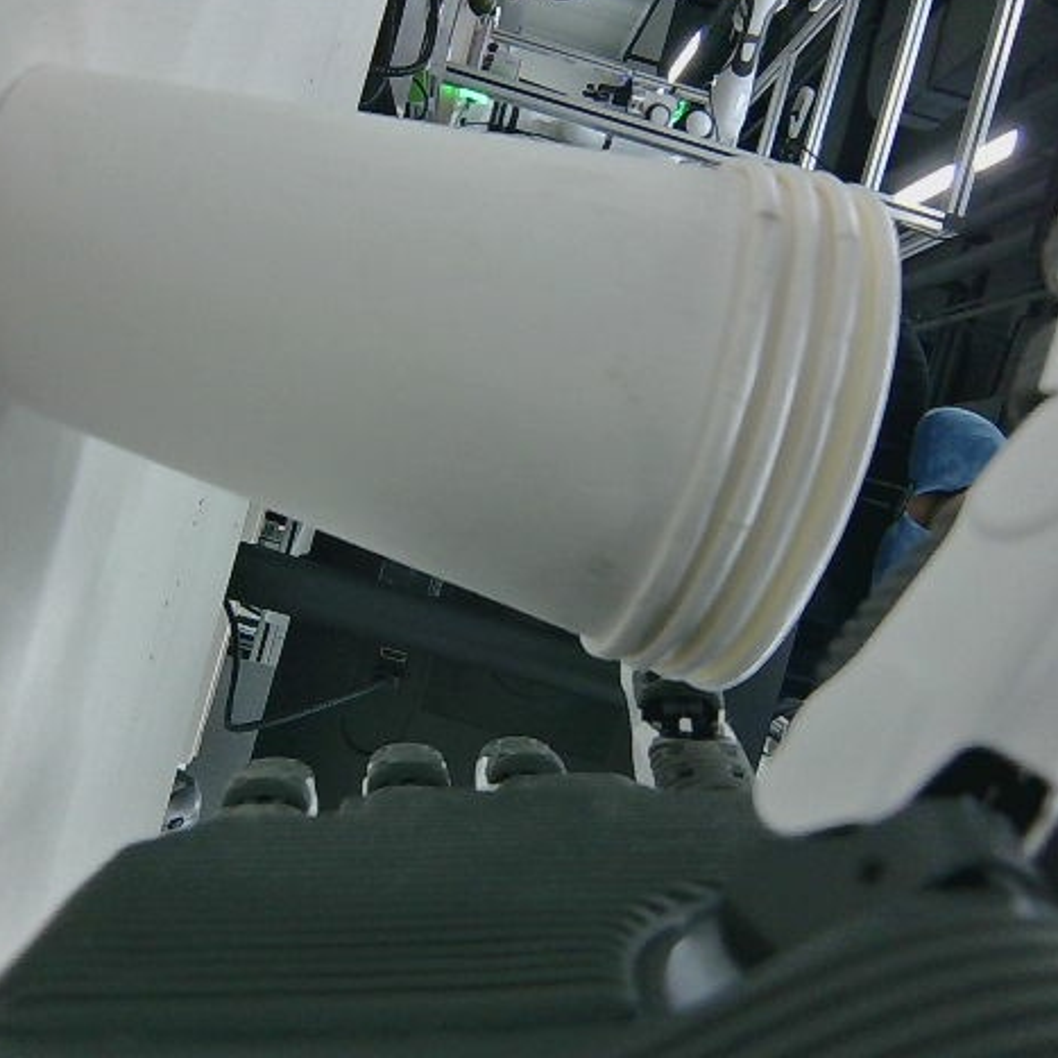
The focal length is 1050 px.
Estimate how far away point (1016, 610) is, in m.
0.074
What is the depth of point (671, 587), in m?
0.145
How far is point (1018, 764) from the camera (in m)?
0.071
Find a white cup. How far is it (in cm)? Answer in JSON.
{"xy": [606, 429], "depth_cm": 13.6}
